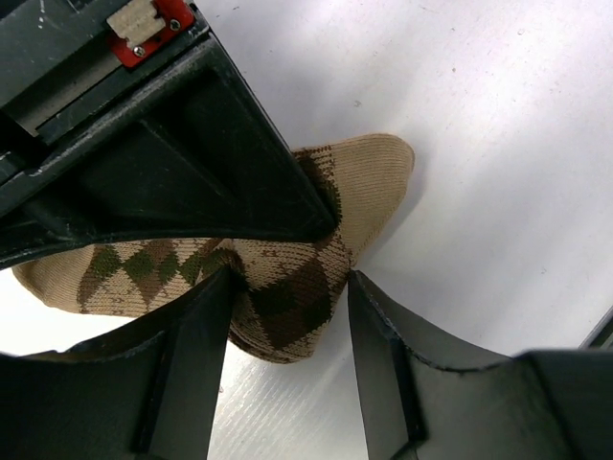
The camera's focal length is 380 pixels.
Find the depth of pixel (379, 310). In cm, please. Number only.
9.9
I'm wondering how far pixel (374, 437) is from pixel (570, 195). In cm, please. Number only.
13.3
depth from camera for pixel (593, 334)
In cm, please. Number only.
15.2
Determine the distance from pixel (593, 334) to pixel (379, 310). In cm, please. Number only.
11.5
